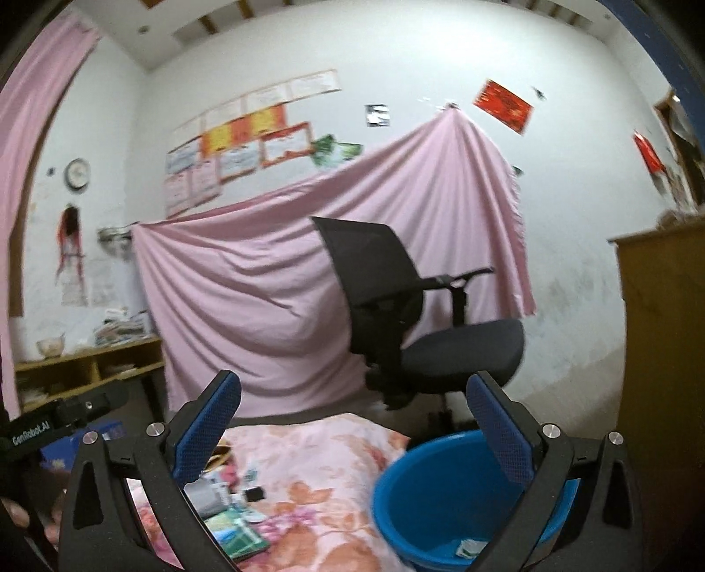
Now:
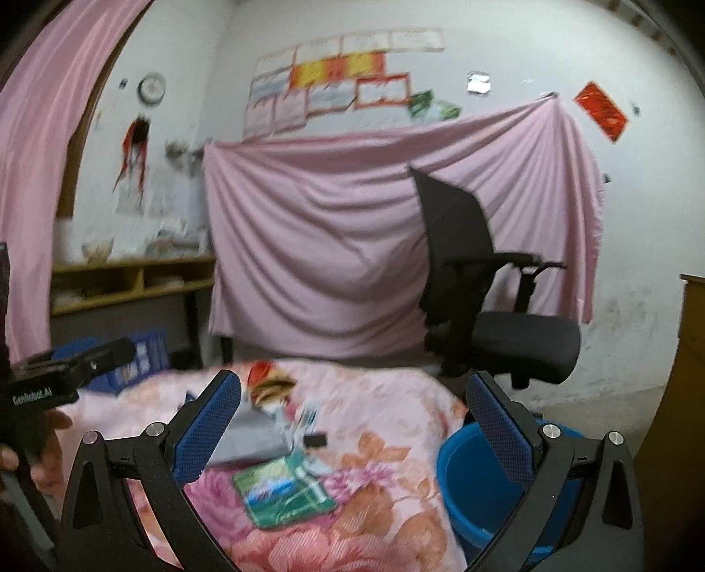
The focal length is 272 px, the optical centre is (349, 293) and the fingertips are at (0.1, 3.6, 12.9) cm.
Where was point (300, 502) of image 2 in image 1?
[239, 545]
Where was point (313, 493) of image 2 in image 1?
[248, 537]
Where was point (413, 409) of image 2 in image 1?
[338, 453]
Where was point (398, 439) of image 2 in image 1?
[323, 483]
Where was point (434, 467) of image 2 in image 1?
[363, 501]
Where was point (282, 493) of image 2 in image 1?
[227, 539]
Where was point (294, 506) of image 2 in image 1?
[235, 548]
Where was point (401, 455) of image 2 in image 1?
[324, 497]
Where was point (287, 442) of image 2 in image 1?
[223, 499]
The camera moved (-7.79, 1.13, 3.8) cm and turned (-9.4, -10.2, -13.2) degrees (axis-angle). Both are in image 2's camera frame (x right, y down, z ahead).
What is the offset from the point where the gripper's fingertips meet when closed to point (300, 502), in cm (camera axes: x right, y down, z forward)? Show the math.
Same point in image 1: (239, 545)
Lens distortion: too large to triangulate
Estimated depth ~ 16.1 cm
Right of the camera ~ -3.8 cm
Down from the camera ~ 16.2 cm
From the fingertips = (right, down, depth) - fingertips = (-3.8, 16.2, 16.1) - (0.1, 3.6, 12.9) = (-3.9, 12.6, 3.2) cm
Between the fingers? no
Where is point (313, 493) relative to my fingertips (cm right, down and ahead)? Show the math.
Same point in image 1: (248, 537)
Lens distortion: too large to triangulate
Estimated depth ~ 17.0 cm
Right of the camera ~ -2.9 cm
Down from the camera ~ 15.9 cm
From the fingertips = (right, down, depth) - fingertips = (-2.9, 15.9, 17.0) - (0.1, 3.6, 12.9) = (-3.0, 12.3, 4.1) cm
Between the fingers? no
